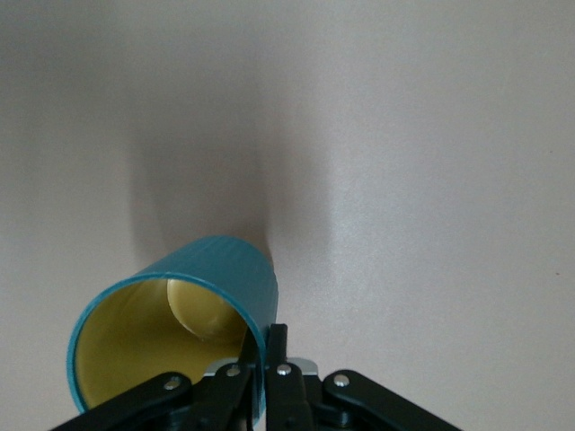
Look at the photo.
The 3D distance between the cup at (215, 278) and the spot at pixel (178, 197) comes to 4.4 inches.
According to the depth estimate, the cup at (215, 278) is 5.4 inches from the camera.
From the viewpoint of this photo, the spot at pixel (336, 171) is 9.0 inches away.
